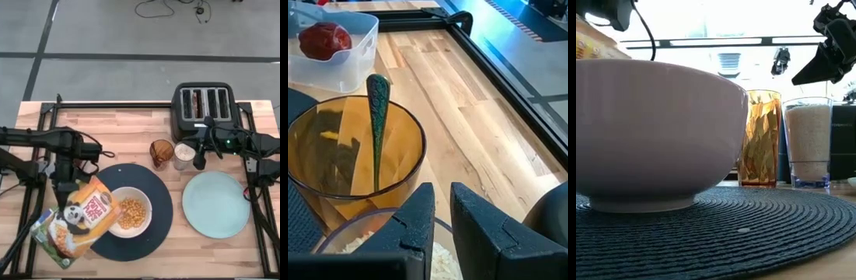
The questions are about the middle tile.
In gripper coordinates, the vertical delta from the gripper's pointing axis to the green spoon handle @ (377,109) is 1.3cm up.
The gap between the jaw tips and the dark red fruit @ (324,40) is about 43.4cm.
Counting only the direction the gripper points, the green spoon handle @ (377,109) is ahead of the jaw tips by 10.2cm.
Relative to the gripper, the green spoon handle @ (377,109) is on the left.
